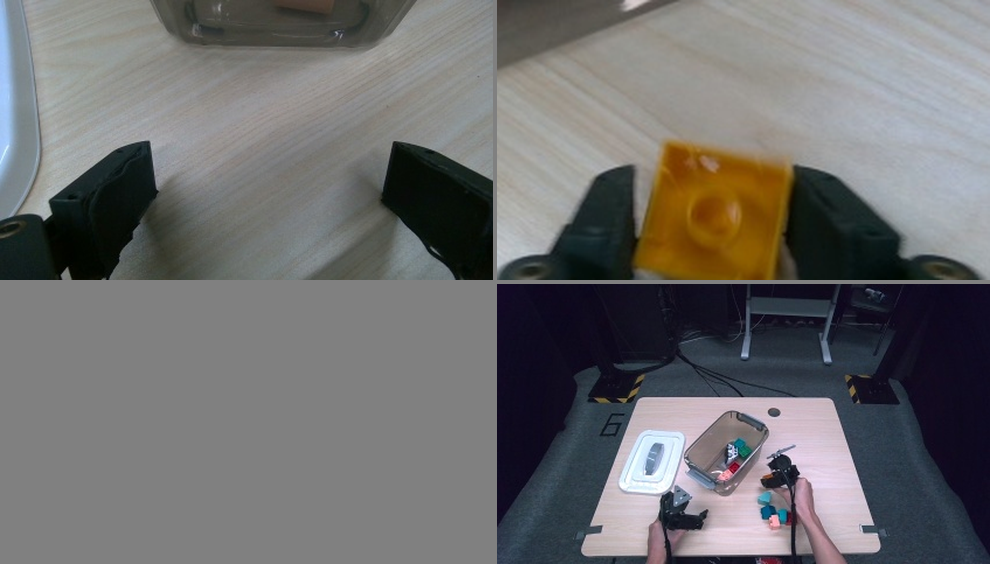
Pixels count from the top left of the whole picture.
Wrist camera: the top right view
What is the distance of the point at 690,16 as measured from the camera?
0.140 meters

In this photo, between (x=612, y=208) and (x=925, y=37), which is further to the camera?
(x=925, y=37)

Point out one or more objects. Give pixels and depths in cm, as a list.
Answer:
- yellow brick (713, 220): 9.0 cm

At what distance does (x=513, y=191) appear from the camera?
12.0 centimetres

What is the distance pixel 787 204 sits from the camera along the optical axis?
0.096 metres

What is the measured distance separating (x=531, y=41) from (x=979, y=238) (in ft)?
0.480

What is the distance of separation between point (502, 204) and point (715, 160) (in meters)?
0.076

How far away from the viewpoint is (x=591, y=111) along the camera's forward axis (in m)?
0.129

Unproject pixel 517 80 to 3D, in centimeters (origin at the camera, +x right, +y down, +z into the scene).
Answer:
(-7.4, -2.0, 13.1)

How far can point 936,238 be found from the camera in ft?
0.399

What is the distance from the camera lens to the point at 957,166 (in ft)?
0.420

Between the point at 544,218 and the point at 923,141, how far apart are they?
11.3 centimetres

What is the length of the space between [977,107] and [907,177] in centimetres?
2.9

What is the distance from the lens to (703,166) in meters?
0.088

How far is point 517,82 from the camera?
0.131 meters

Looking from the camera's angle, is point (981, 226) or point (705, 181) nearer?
point (705, 181)

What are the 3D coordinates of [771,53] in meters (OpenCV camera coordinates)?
(0.008, -0.027, 0.137)

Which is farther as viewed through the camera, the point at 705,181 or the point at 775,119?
the point at 775,119
